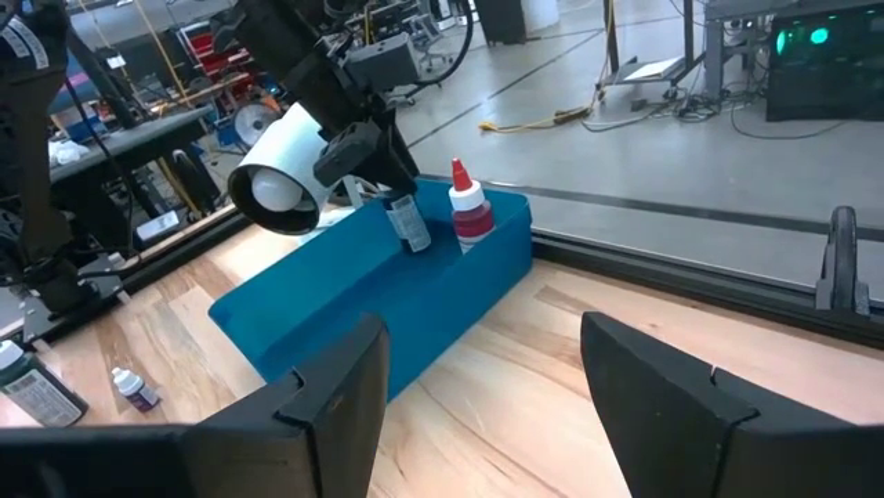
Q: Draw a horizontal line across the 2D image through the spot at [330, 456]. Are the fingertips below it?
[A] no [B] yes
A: A
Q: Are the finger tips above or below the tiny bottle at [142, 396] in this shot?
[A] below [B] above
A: B
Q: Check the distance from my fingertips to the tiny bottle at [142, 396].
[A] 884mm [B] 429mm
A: B
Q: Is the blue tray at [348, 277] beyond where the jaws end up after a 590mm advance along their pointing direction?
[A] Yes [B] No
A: B
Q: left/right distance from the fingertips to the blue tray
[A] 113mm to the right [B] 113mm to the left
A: B
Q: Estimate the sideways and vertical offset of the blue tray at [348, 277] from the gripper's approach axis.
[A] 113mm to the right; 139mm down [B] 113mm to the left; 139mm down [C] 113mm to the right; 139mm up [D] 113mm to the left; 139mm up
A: B
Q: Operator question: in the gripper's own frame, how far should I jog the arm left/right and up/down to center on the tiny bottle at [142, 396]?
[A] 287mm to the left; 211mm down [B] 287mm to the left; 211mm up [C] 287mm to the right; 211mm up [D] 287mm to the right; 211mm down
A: A
